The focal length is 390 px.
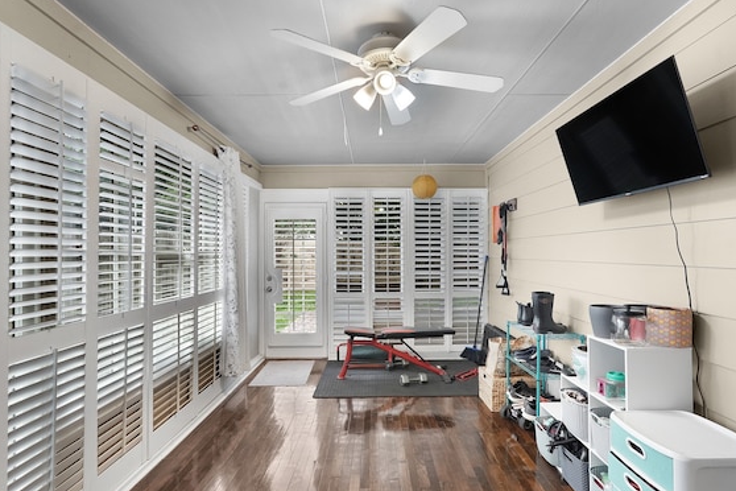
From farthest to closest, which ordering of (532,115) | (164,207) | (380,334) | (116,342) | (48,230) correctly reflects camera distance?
(380,334)
(532,115)
(164,207)
(116,342)
(48,230)

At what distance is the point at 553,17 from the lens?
1961 millimetres

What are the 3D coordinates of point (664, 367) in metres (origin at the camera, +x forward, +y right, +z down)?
(1.79, 1.42, 0.58)

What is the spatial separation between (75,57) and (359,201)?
3316 mm

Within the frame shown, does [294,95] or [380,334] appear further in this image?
[380,334]

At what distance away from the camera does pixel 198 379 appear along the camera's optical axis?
10.7 feet

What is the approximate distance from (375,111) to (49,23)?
2040 millimetres

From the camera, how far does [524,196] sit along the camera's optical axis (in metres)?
3.86

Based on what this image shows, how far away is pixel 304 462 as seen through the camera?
2566 millimetres

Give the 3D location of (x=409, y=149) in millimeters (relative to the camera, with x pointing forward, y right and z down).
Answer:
(4422, 478, -1079)

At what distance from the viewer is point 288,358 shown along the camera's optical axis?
16.7 feet

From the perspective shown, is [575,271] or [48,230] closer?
[48,230]

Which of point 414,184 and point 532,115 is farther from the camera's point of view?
point 414,184

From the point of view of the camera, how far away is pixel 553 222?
3257 millimetres

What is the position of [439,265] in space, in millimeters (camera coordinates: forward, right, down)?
(4969, 932, 265)

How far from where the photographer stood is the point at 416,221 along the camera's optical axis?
4.99 m

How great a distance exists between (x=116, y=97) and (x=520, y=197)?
3.44 metres

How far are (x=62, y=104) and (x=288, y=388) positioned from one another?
10.0 ft

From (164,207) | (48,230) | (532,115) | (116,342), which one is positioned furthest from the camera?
(532,115)

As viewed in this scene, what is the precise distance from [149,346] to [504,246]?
3467mm

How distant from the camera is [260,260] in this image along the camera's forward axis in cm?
505

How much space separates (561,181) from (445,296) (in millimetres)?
2297

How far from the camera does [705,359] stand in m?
1.74
